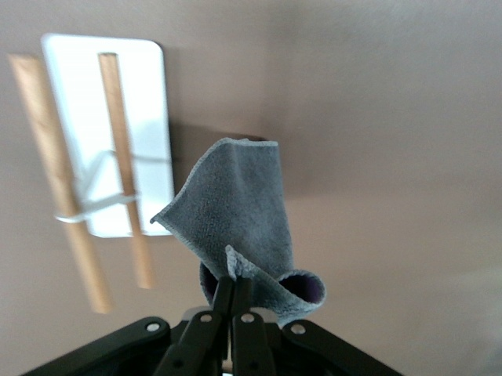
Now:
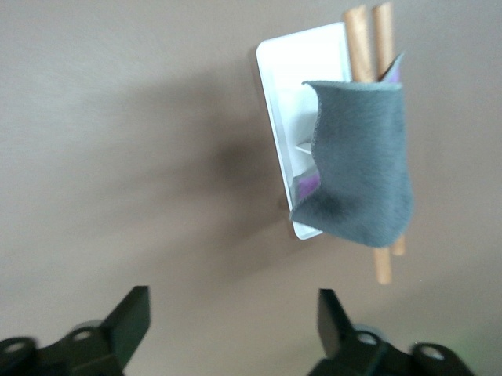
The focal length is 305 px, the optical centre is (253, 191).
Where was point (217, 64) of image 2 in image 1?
out of view
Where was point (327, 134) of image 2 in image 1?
hidden
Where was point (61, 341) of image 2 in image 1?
on the gripper
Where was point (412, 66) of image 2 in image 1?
[246, 109]
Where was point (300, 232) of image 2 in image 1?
[96, 229]
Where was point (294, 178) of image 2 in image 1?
hidden
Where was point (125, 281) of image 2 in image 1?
out of view
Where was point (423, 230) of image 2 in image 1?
hidden
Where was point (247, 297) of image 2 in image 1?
[38, 268]
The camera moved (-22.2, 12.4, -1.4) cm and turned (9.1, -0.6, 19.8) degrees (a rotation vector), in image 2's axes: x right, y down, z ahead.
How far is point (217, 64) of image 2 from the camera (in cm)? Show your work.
Same point in image 1: out of view, so can't triangulate
Depth ~ 30.9 cm
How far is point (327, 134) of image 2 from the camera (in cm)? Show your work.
Same point in image 1: hidden, so can't triangulate
Depth ~ 26.7 cm
